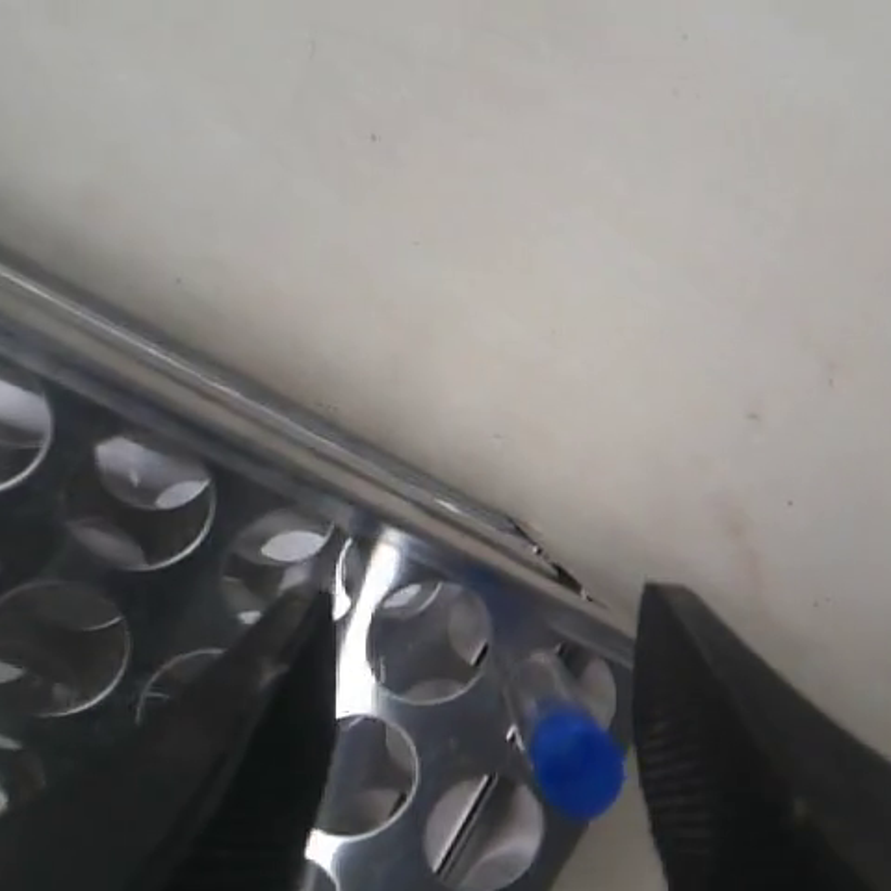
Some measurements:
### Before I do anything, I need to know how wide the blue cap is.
Something like 15 mm.

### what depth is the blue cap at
126 mm or so.

